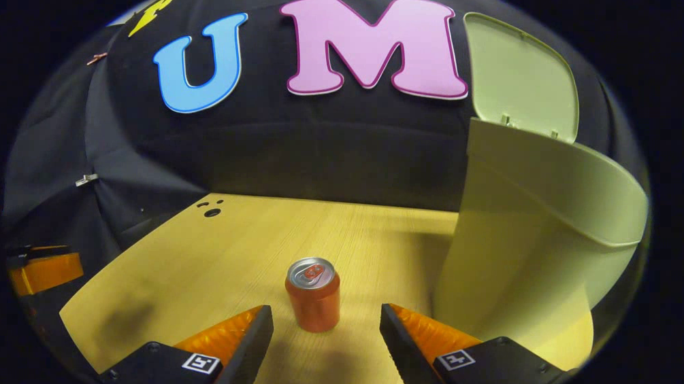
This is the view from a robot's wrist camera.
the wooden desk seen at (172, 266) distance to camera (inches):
16.0
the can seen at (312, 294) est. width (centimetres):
5.7
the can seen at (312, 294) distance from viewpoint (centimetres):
22.4
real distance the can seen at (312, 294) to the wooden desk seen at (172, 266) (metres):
0.384
